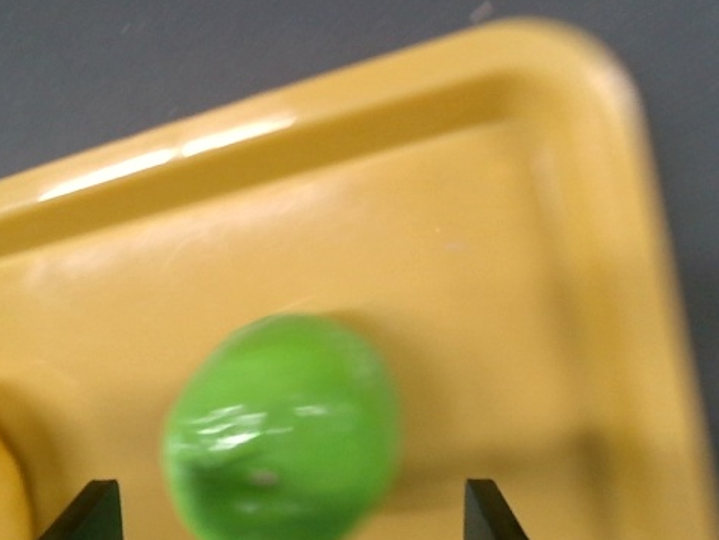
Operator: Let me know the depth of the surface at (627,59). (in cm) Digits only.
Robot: 20.3
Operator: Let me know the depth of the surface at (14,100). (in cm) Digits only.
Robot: 24.0
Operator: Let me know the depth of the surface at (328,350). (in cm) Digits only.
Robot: 17.3
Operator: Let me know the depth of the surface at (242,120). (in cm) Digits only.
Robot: 19.8
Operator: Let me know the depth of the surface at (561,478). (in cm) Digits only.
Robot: 21.1
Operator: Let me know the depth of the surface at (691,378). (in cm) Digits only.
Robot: 20.5
